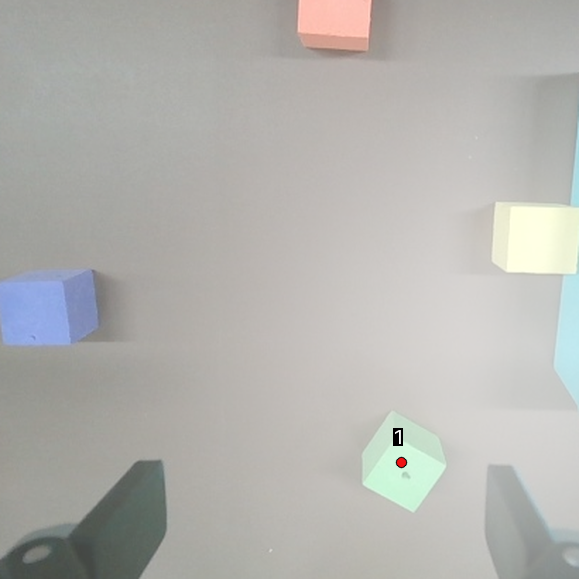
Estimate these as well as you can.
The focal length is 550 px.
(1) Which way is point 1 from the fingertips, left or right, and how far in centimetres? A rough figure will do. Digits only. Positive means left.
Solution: -5
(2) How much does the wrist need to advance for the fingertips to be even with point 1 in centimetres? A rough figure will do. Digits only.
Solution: 35
